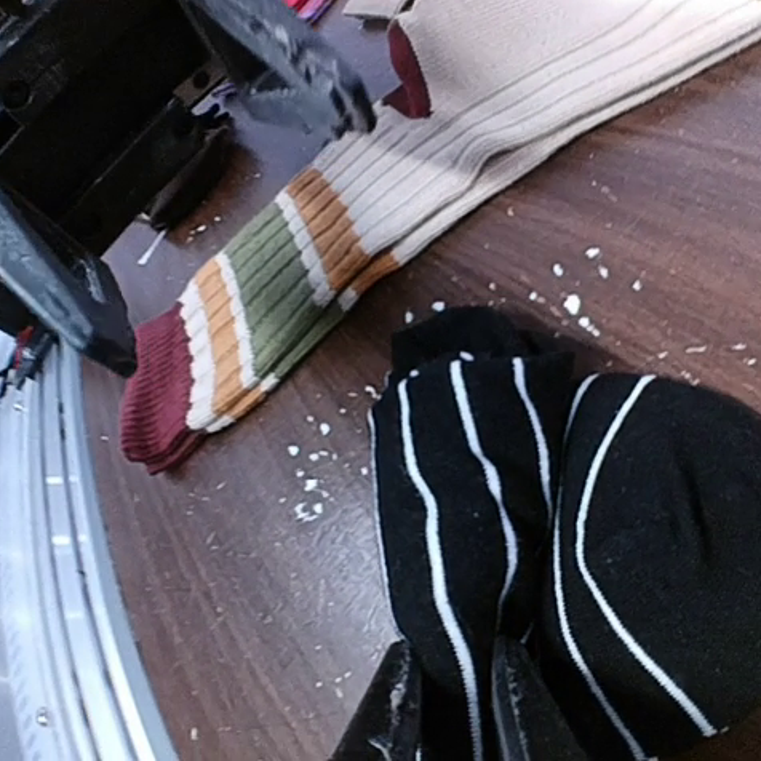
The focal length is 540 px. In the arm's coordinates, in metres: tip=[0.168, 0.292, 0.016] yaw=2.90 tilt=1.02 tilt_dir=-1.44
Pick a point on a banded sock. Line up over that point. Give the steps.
Banded sock: pixel (513, 74)
Spot straight below the gripper: (488, 663)
Offset right in the picture ≈ 0.026 m
Offset up in the picture ≈ 0.169 m
Picture right, in the arm's axes = (cos(yaw), sin(yaw)) = (cos(2.90), sin(2.90)) = (-0.971, 0.239)
Picture up, in the arm's axes = (-sin(yaw), cos(yaw)) = (-0.239, -0.971)
Move = offset right · picture right + offset up · picture up = 0.026 · (-0.971, 0.239) + 0.169 · (-0.239, -0.971) = (-0.066, -0.158) m
New position = tip + move = (0.168, 0.292) + (-0.066, -0.158) = (0.102, 0.134) m
Distance to move = √((-0.066)² + (-0.158)²) = 0.171 m
Lined up already (within 0.02 m)? 0.171 ≥ 0.02, so no
